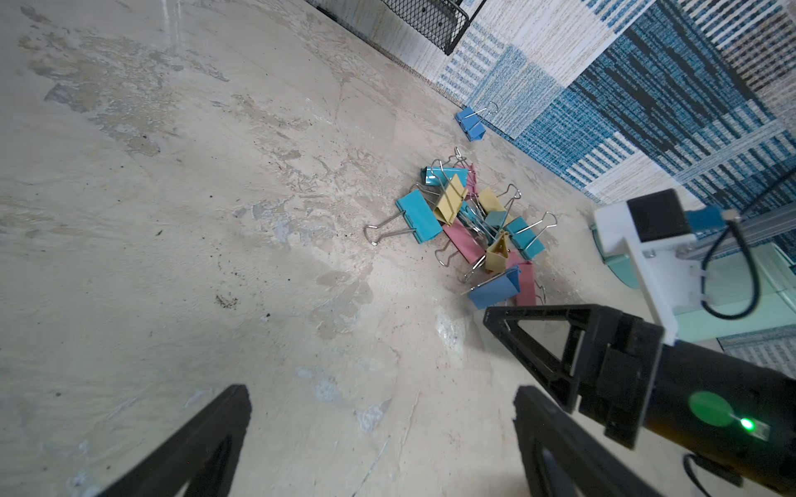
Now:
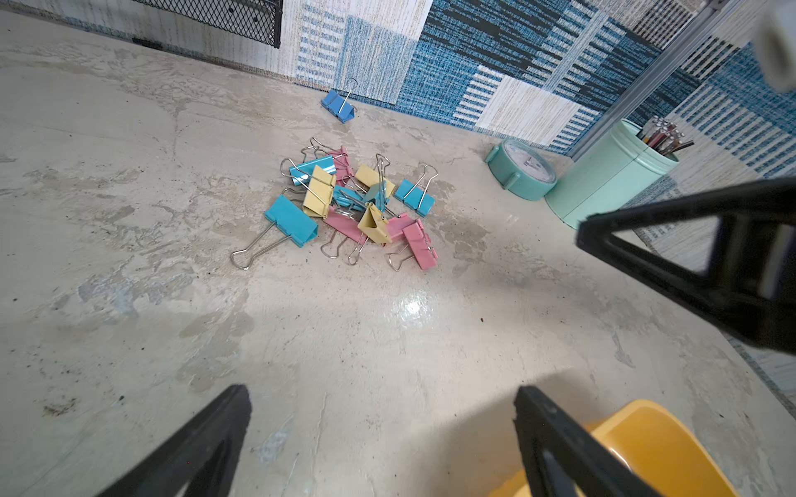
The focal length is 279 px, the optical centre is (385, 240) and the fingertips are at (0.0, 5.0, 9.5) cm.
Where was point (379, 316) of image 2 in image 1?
[474, 339]
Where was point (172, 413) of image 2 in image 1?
[301, 347]
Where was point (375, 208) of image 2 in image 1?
[507, 237]
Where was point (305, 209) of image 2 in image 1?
[435, 211]
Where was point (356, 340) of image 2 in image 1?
[451, 353]
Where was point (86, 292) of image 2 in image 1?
[258, 212]
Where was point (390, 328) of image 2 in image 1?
[482, 355]
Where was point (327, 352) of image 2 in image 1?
[426, 352]
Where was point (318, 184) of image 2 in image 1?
[453, 192]
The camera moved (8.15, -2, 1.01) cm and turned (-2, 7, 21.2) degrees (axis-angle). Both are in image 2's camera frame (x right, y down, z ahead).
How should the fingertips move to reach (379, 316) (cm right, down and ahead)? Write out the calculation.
In image 1: (474, 339)
Lens distortion: small
Corrected for the turn = (474, 339) rotated by (2, -7, -21.2) degrees = (464, 294)
Parallax in x = 464 − 379 = 85 px
Pixels from centre = 464 − 385 = 79 px
Depth = (focal length × move right − pixels from centre × move ahead) ÷ parallax = (279 × 8.15 − 79 × 1.01) ÷ 85 = (2273.85 − 79.79) ÷ 85 = 2194.06 ÷ 85 = 25.8 cm
Right of the camera ≈ -0.5 cm
Down from the camera ≈ 6.5 cm
Offset = (right, down, depth) − fingertips = (-0.5, 6.5, 25.8) − (0.0, 5.0, 9.5) = (-0.5, 1.5, 16.3) cm
Between the fingers? no
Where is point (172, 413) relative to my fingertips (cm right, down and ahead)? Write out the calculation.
In image 1: (301, 347)
Lens distortion: small
Corrected for the turn = (301, 347) rotated by (2, -7, -21.2) degrees = (309, 370)
Parallax in x = 309 − 172 = 137 px
Pixels from centre = 309 − 385 = -76 px
Depth = (focal length × move right − pixels from centre × move ahead) ÷ parallax = (279 × 8.15 − (-76) × 1.01) ÷ 137 = (2273.85 − (-76.76)) ÷ 137 = 2350.61 ÷ 137 = 17.2 cm
Right of the camera ≈ -13.1 cm
Down from the camera ≈ 10.0 cm
Offset = (right, down, depth) − fingertips = (-13.1, 10.0, 17.2) − (0.0, 5.0, 9.5) = (-13.1, 5.0, 7.7) cm
Between the fingers? no
